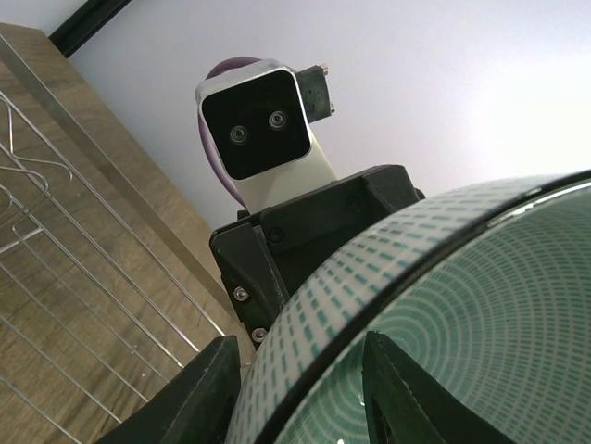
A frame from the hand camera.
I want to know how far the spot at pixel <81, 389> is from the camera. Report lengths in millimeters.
294 millimeters
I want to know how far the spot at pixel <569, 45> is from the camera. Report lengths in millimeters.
616 millimeters
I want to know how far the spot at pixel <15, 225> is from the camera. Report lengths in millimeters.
328 millimeters
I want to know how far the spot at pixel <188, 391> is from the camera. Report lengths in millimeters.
65 millimeters
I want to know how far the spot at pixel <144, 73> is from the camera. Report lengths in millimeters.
638 millimeters
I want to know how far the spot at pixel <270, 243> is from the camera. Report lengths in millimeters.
161 millimeters
